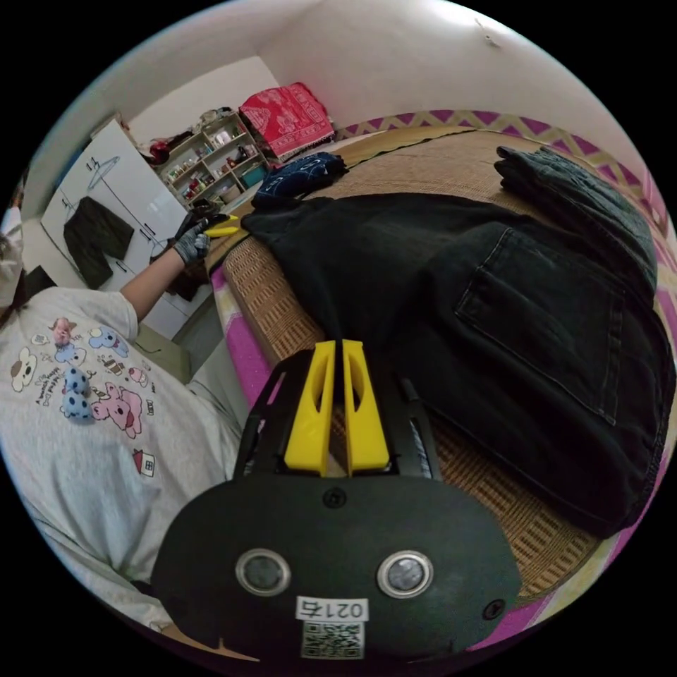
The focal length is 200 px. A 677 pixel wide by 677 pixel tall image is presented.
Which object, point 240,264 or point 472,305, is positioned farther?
point 240,264

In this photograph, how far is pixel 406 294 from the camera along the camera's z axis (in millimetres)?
169

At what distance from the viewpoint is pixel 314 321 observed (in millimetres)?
234

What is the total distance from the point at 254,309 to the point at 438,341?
279mm

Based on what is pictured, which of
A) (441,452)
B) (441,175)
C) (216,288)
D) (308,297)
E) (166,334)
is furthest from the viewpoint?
(166,334)

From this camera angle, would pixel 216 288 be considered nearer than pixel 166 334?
Yes

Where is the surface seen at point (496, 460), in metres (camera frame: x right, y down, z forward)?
(0.106, 0.079, 0.098)

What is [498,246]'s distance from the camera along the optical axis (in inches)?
6.24

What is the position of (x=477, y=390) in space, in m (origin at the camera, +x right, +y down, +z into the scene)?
(0.097, 0.032, 0.120)

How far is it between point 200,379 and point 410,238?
0.58 metres

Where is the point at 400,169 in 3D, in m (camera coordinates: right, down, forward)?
(0.167, -0.486, 0.416)

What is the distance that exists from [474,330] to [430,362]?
43mm

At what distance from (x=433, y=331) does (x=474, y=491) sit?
0.13 meters

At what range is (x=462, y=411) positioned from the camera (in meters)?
0.12

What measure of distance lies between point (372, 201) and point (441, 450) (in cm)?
40.4

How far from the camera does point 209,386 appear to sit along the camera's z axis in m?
0.45

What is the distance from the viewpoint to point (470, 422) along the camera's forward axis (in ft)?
0.37

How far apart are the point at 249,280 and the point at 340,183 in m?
0.42

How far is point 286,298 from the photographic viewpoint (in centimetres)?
28.7

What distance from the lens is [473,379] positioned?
125 millimetres

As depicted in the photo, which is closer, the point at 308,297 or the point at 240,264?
the point at 308,297

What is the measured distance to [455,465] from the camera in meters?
0.12

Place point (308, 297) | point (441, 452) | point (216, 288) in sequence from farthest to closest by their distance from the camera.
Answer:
point (216, 288) → point (308, 297) → point (441, 452)
